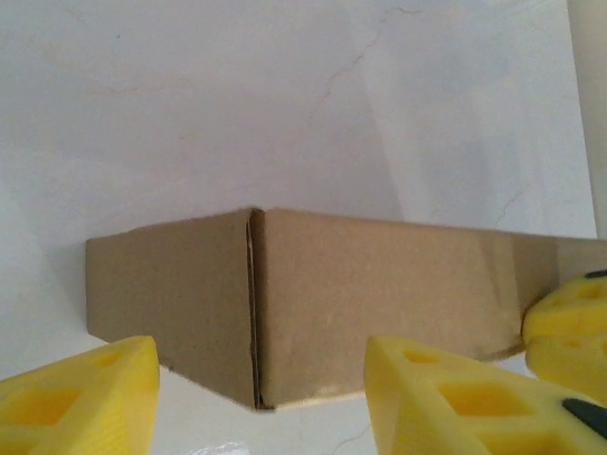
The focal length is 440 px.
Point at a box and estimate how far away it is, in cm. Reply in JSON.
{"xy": [259, 305], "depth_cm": 11.3}
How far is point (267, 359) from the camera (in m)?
0.110
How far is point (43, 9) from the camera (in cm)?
24.6
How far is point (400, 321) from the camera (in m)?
0.142
